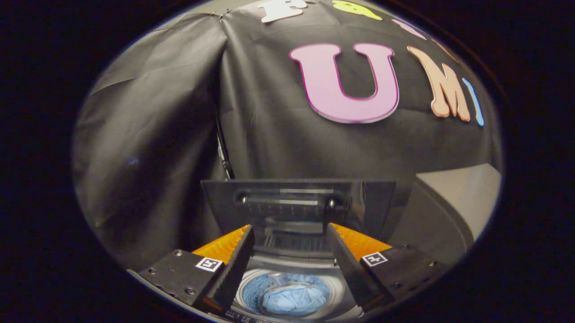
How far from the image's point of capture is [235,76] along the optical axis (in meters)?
0.346

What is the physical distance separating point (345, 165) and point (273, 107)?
276 millimetres

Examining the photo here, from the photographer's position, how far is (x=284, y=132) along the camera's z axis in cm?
40.7

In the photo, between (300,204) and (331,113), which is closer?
(300,204)

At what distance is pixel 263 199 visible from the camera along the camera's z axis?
0.224m

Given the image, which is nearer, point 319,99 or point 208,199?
point 208,199

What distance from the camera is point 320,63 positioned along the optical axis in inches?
11.71

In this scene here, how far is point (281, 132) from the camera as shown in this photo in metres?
0.409

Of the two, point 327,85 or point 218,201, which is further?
point 327,85

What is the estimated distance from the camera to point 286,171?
1.467ft

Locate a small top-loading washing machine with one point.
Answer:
(292, 262)

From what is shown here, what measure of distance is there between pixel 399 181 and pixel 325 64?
1.455 ft

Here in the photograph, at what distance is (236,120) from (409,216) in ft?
2.210

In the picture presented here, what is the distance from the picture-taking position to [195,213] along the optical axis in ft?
1.026

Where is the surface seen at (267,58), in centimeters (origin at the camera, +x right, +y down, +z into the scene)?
(-7.2, -37.8, 32.4)

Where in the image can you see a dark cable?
[223, 152]

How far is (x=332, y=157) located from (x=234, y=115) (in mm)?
319

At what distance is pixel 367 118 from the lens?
12.99 inches

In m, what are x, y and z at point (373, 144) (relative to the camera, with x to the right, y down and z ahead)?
(0.225, -0.072, 0.351)
